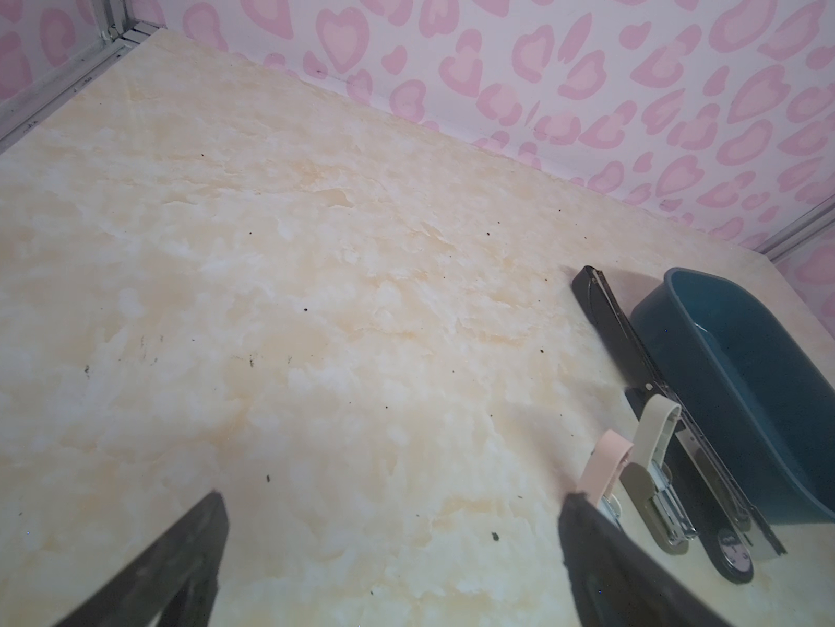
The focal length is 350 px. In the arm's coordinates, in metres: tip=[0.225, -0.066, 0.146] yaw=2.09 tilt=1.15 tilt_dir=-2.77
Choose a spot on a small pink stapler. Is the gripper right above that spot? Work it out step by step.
Small pink stapler: pixel (607, 461)
Where the gripper would land: (306, 564)
Error right in the image ≈ 0.182 m
Error up in the image ≈ 0.052 m
Image right, in the arm's axes = (cos(yaw), sin(yaw)) = (cos(2.09), sin(2.09)) = (-0.496, 0.868)
Image up, in the arm's axes = (-sin(yaw), cos(yaw)) = (-0.868, -0.496)
Move = error right * image right + error up * image up = 0.182 * (-0.496, 0.868) + 0.052 * (-0.868, -0.496) = (-0.135, 0.132) m
New position = tip + move = (0.225, -0.066) + (-0.135, 0.132) = (0.090, 0.066) m
Distance to move = sqrt((-0.135)^2 + 0.132^2) = 0.189 m
Lined up (within 0.02 m)? 0.189 >= 0.02, so no
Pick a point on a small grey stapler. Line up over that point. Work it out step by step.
Small grey stapler: pixel (652, 439)
Where the gripper would land: (306, 564)
Error right in the image ≈ 0.251 m
Error up in the image ≈ 0.077 m
Image right, in the arm's axes = (cos(yaw), sin(yaw)) = (cos(2.09), sin(2.09)) = (-0.496, 0.868)
Image up, in the arm's axes = (-sin(yaw), cos(yaw)) = (-0.868, -0.496)
Move = error right * image right + error up * image up = 0.251 * (-0.496, 0.868) + 0.077 * (-0.868, -0.496) = (-0.191, 0.180) m
New position = tip + move = (0.225, -0.066) + (-0.191, 0.180) = (0.034, 0.114) m
Distance to move = sqrt((-0.191)^2 + 0.180^2) = 0.262 m
Lined up before the move (within 0.02 m)? 0.262 >= 0.02, so no
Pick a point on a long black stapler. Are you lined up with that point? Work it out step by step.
Long black stapler: pixel (607, 320)
Where the gripper would land: (306, 564)
Error right in the image ≈ 0.292 m
Error up in the image ≈ 0.209 m
Image right, in the arm's axes = (cos(yaw), sin(yaw)) = (cos(2.09), sin(2.09)) = (-0.496, 0.868)
Image up, in the arm's axes = (-sin(yaw), cos(yaw)) = (-0.868, -0.496)
Move = error right * image right + error up * image up = 0.292 * (-0.496, 0.868) + 0.209 * (-0.868, -0.496) = (-0.326, 0.150) m
New position = tip + move = (0.225, -0.066) + (-0.326, 0.150) = (-0.101, 0.084) m
Distance to move = sqrt((-0.326)^2 + 0.150^2) = 0.359 m
Lined up (within 0.02 m)? 0.359 >= 0.02, so no
